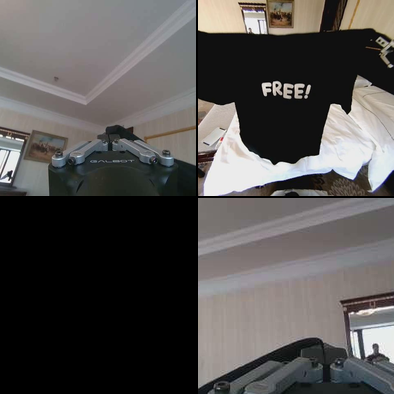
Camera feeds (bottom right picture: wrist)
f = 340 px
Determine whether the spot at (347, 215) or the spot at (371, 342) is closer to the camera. The spot at (347, 215).
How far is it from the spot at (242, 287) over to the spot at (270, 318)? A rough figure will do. 0.6 m.
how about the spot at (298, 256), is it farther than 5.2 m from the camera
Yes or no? No.
